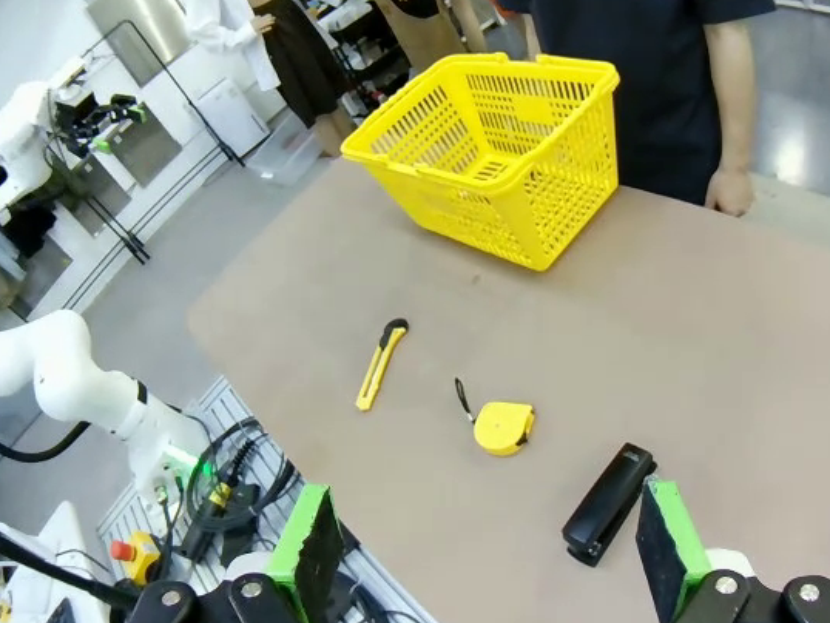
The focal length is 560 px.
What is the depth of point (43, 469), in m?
2.608
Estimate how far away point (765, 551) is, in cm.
42.9
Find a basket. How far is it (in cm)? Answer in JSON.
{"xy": [491, 156], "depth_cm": 93.9}
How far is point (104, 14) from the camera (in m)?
2.806
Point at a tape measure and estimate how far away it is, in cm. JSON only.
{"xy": [499, 427], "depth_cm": 59.6}
